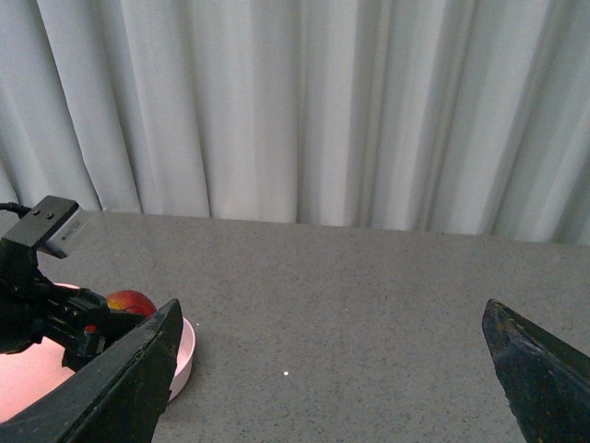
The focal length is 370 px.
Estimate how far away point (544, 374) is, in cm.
7.8
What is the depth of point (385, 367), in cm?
43.3
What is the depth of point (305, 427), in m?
0.37
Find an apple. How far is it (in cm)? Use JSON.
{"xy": [132, 301], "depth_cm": 38.6}
